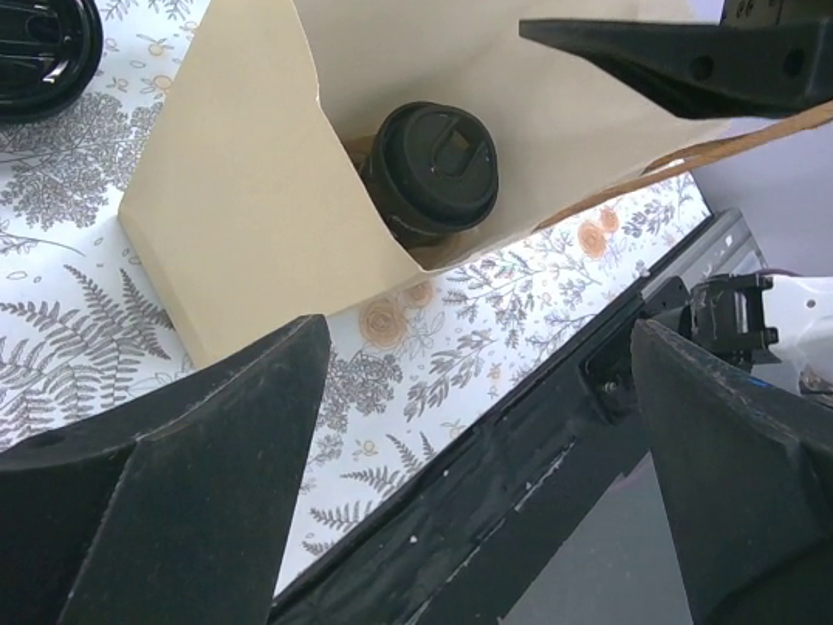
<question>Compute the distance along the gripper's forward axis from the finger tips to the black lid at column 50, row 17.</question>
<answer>Close to 207 mm.</answer>
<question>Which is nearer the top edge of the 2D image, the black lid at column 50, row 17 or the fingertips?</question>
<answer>The black lid at column 50, row 17 is closer to the top edge than the fingertips.</answer>
